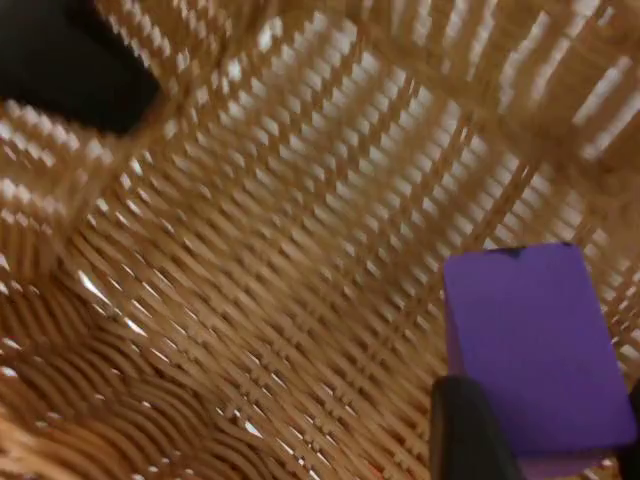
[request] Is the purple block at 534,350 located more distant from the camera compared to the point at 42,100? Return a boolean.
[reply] False
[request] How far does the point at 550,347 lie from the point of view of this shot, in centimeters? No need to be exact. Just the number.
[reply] 13
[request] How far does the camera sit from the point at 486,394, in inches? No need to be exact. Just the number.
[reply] 5
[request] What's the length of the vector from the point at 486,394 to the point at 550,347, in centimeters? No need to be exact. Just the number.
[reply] 2
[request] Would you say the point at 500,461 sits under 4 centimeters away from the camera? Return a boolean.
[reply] False
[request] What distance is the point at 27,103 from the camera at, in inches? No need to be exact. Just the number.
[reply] 7
